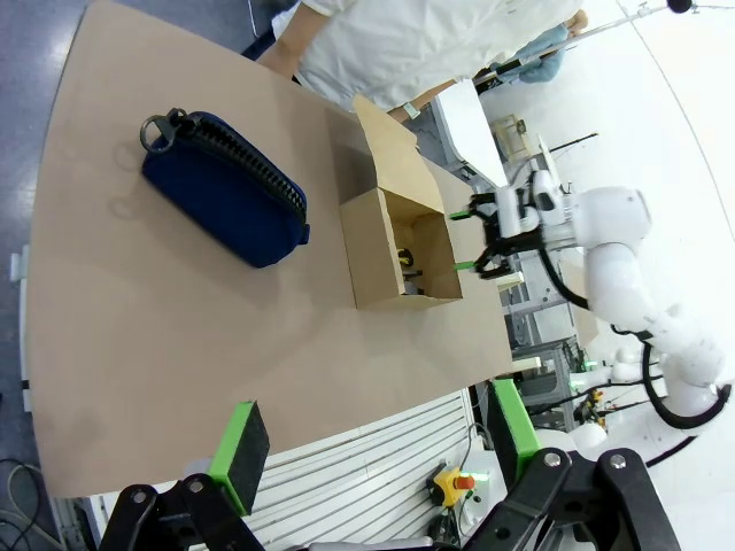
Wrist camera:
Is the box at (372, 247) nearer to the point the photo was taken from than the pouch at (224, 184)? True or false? False
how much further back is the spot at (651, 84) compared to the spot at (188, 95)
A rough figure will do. About 282 centimeters.
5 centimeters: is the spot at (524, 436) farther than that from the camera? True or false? True
